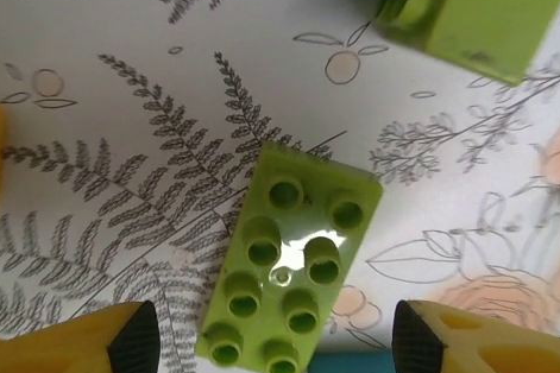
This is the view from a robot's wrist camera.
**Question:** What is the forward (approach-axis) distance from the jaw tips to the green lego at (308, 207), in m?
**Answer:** About 0.027 m.

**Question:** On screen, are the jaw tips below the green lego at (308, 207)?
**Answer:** Yes.

